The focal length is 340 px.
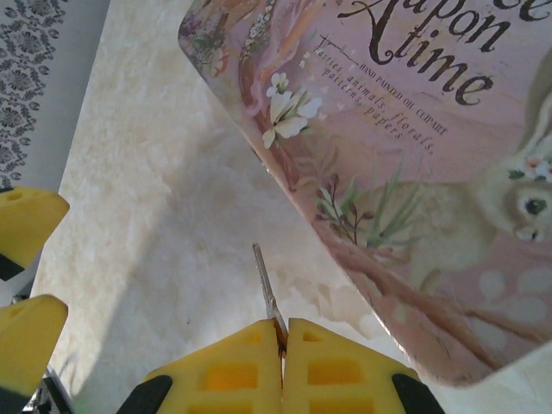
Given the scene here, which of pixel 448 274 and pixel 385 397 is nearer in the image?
pixel 385 397

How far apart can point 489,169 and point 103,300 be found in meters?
0.42

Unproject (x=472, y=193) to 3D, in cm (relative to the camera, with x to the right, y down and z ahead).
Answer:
(6.0, -0.5, 10.4)

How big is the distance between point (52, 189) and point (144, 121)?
12.58 inches

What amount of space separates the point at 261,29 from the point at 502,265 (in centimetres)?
15.1

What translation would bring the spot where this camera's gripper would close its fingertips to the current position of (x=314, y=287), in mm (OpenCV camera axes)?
(25, 17, 136)

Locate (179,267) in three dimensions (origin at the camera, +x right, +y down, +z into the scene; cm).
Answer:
(-9.1, 5.4, 32.1)

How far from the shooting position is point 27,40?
517 millimetres

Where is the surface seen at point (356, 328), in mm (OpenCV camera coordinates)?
(49, 72, 208)

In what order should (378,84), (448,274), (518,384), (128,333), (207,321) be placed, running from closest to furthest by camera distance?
(448,274), (378,84), (518,384), (207,321), (128,333)

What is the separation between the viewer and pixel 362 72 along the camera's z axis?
13.2 centimetres

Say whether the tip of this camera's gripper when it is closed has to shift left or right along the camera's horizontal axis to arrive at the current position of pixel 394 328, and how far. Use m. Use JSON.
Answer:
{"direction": "right", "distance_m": 0.039}

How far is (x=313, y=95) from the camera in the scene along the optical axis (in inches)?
5.75

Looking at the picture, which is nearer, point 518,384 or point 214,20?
point 518,384

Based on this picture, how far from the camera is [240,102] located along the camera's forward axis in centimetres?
17.5

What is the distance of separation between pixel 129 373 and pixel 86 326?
0.371ft

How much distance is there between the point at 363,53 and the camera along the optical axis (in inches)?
5.25

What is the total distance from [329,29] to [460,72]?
61 mm

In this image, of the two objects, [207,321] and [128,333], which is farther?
[128,333]

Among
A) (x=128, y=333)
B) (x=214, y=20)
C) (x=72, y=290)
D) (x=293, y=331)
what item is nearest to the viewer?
(x=293, y=331)

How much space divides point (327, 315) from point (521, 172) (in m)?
0.15

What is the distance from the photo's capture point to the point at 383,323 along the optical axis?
11.5 centimetres

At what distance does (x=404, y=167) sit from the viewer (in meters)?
0.12

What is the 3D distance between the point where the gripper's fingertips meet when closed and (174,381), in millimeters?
37

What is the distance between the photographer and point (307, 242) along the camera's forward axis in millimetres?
238

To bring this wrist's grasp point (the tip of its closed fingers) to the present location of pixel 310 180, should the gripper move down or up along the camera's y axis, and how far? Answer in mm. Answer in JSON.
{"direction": "up", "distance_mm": 48}

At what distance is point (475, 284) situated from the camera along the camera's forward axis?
0.328ft
